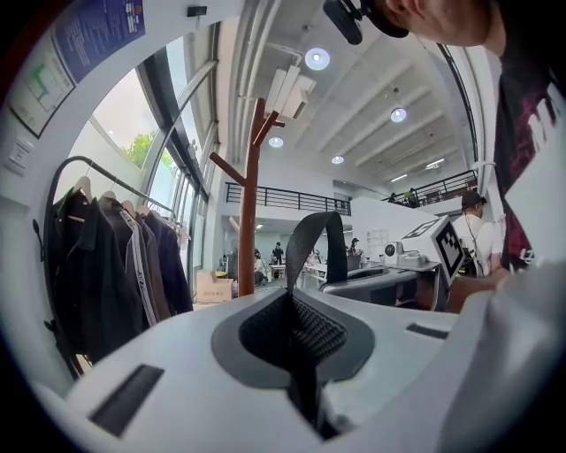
How far is the spot at 175,234 from where the picture was taken?
2.2 ft
Estimate the camera's range to the spot at 319,153.
20.2 ft
whether the spot at 202,139 is farther from the viewer than the spot at 164,230
yes
